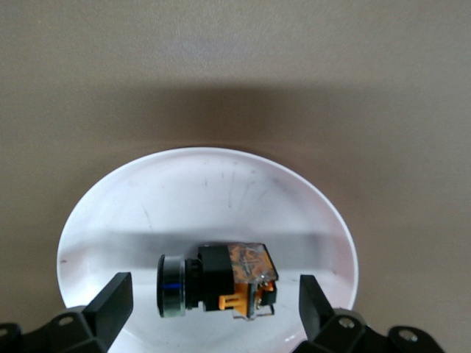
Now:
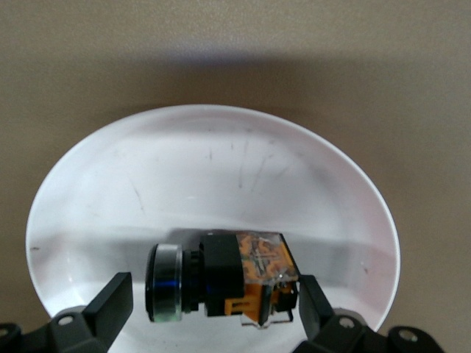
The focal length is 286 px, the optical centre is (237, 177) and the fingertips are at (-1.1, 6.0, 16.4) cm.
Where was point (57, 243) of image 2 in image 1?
[80, 256]
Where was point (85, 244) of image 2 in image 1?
[104, 256]
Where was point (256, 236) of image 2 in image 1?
[244, 246]
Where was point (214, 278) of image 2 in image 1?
[210, 279]
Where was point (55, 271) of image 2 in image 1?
[78, 279]
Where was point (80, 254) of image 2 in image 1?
[99, 265]
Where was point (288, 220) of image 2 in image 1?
[268, 232]
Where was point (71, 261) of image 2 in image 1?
[91, 271]
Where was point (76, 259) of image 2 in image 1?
[95, 269]
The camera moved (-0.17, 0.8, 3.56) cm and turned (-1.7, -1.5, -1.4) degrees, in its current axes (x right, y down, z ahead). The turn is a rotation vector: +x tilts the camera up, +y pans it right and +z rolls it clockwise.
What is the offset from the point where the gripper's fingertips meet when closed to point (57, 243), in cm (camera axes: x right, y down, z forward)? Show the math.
Match in image 1: (80, 256)
Lens distortion: small
Corrected for the turn = (80, 256) rotated by (1.7, 1.5, 1.4) degrees = (89, 242)
Shift in x = 89 - 57 = 32 px
Pixels from centre = 89 - 237 = -148 px
Depth = (focal length * move right - pixels from centre * move ahead) / shift = (286 * (-0.17) - (-148) * 3.56) / 32 = (-48.62 - (-526.88)) / 32 = 478.26 / 32 = 14.9 cm
Right of the camera = (x - centre x) * depth / focal length = (57 - 237) * 14.9 / 286 = -9.4 cm
Down from the camera = (y - centre y) * depth / focal length = (243 - 177) * 14.9 / 286 = 3.4 cm
From the fingertips = (right, down, depth) - fingertips = (-9.4, 3.4, 14.9) - (-1.1, 6.0, 16.4) = (-8.3, -2.6, -1.5) cm
Between the fingers? no
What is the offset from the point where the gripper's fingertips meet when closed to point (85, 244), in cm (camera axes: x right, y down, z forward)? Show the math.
Match in image 1: (104, 256)
Lens distortion: small
Corrected for the turn = (104, 256) rotated by (1.7, 1.5, 1.4) degrees = (112, 243)
Shift in x = 112 - 85 = 27 px
Pixels from centre = 112 - 237 = -125 px
Depth = (focal length * move right - pixels from centre * move ahead) / shift = (286 * (-0.17) - (-125) * 3.56) / 27 = (-48.62 - (-445)) / 27 = 396.38 / 27 = 14.7 cm
Right of the camera = (x - centre x) * depth / focal length = (85 - 237) * 14.7 / 286 = -7.8 cm
Down from the camera = (y - centre y) * depth / focal length = (244 - 177) * 14.7 / 286 = 3.4 cm
From the fingertips = (right, down, depth) - fingertips = (-7.8, 3.4, 14.7) - (-1.1, 6.0, 16.4) = (-6.7, -2.6, -1.7) cm
Between the fingers? no
